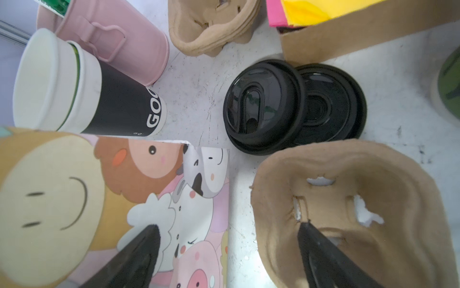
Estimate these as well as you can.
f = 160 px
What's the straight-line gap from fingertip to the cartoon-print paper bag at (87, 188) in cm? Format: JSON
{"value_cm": 7.3}
